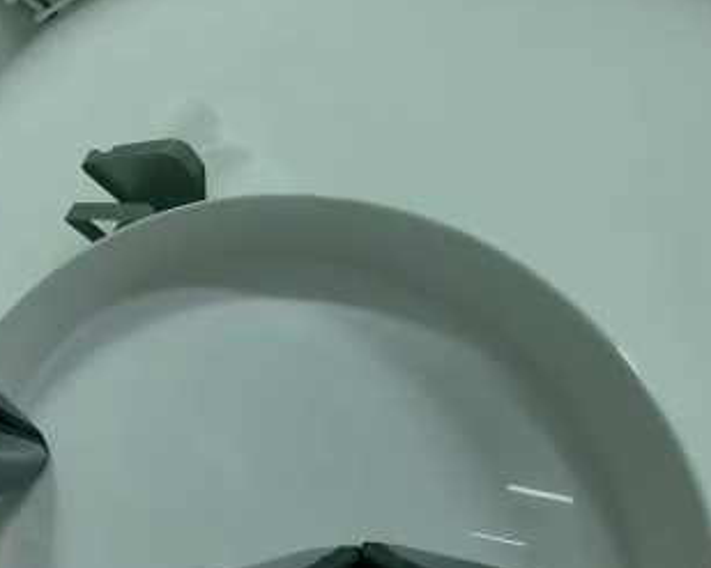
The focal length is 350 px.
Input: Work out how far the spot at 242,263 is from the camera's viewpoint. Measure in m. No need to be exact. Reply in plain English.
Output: From the viewpoint of this photo, the spot at 242,263 is 0.17 metres away.
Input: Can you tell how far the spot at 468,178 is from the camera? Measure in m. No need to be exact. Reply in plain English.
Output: The spot at 468,178 appears at a camera distance of 0.35 metres.
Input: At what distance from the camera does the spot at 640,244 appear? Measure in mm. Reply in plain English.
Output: The camera is separated from the spot at 640,244 by 286 millimetres.
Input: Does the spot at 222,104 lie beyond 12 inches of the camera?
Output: Yes
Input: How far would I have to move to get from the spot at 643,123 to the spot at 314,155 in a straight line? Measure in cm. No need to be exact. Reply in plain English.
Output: The spot at 314,155 lies at a distance from the spot at 643,123 of about 40 centimetres.
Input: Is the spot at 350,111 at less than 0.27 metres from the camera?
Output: No
